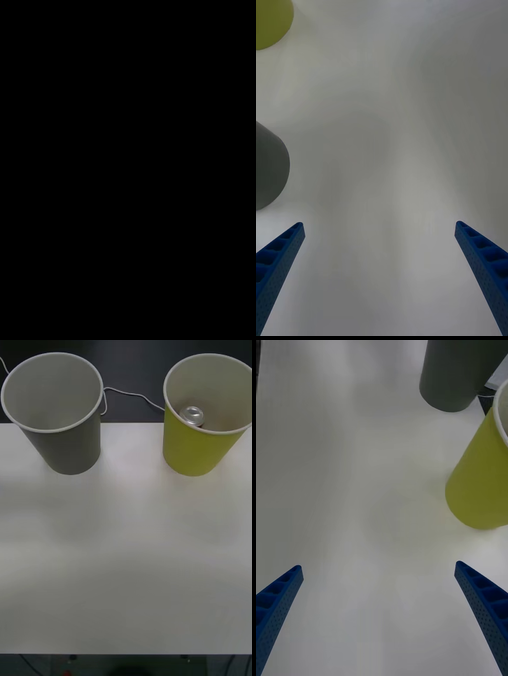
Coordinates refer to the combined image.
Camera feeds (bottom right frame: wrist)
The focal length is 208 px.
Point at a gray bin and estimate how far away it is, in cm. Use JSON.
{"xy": [458, 374], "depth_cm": 45.7}
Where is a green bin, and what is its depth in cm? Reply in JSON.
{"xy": [479, 482], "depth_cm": 33.1}
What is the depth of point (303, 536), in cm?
39.4
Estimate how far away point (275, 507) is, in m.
0.407
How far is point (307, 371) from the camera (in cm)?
56.0
